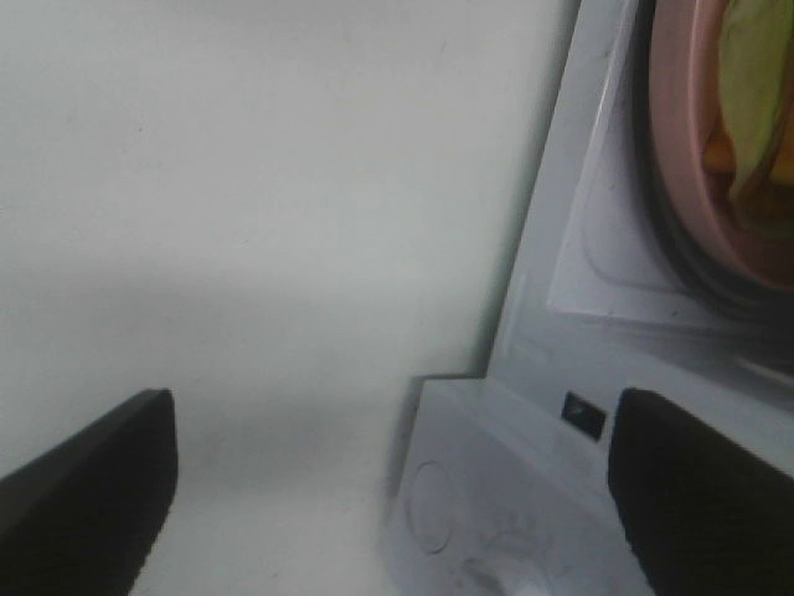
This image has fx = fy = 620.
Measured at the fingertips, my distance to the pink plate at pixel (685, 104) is one hundred ninety-one millimetres.
